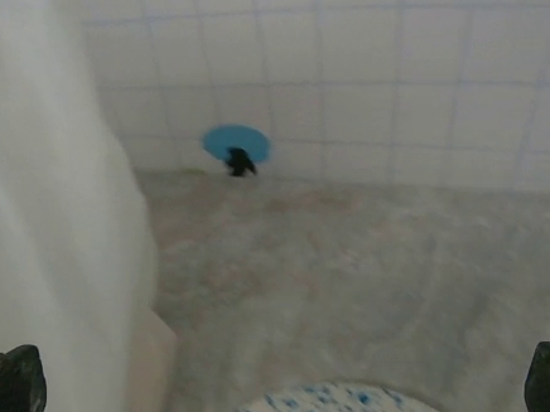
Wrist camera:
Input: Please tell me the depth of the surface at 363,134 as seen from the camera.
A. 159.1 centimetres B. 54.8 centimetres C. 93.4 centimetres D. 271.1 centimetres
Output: B.
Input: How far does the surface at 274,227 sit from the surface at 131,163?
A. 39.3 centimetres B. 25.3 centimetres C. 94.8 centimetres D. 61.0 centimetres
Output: B.
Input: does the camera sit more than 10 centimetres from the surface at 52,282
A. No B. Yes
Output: B.
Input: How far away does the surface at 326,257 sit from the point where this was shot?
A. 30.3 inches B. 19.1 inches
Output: B.
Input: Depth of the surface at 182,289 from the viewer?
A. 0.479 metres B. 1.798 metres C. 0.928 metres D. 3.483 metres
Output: A.
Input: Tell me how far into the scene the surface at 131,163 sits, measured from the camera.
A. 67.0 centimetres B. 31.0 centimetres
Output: A.
